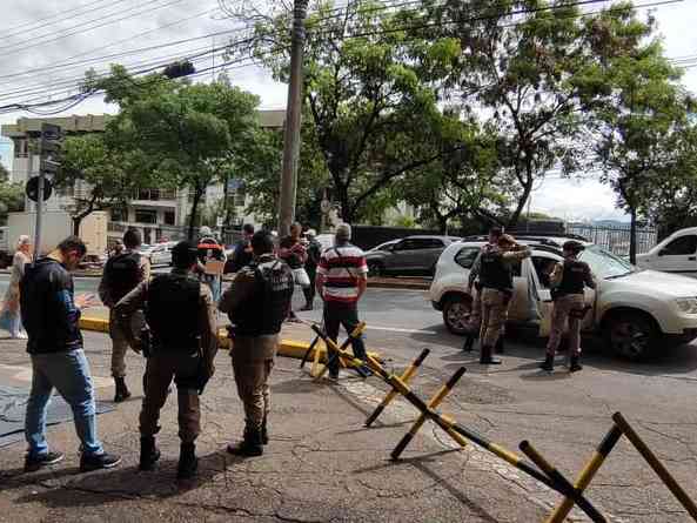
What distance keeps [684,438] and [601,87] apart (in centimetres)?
1449

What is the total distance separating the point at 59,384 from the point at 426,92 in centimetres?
1544

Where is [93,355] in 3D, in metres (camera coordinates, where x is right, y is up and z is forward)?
(-3.45, -1.27, 8.31)

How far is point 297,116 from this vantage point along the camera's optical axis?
11.9m

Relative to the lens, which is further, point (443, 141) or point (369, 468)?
point (443, 141)

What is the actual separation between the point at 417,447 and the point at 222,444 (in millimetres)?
1502

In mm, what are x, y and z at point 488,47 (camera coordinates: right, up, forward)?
(4104, 6297, 18590)

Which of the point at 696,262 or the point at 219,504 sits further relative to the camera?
the point at 696,262

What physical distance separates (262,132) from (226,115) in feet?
5.88

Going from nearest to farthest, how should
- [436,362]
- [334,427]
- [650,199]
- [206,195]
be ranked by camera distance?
[334,427] < [436,362] < [650,199] < [206,195]

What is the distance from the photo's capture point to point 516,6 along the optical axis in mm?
18054

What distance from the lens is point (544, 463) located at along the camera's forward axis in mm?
3104

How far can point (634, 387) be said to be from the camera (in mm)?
6945

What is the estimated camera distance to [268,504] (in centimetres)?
380

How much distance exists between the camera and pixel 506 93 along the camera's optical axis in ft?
61.2

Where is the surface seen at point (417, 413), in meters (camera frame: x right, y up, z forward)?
(0.64, -1.40, 5.80)

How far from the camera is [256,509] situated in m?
3.73

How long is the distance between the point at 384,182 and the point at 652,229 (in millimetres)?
12361

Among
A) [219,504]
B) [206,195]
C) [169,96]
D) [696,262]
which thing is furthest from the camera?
[206,195]

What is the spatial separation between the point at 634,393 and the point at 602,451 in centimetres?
398

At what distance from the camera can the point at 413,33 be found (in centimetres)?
1826

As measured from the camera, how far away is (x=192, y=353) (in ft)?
13.3
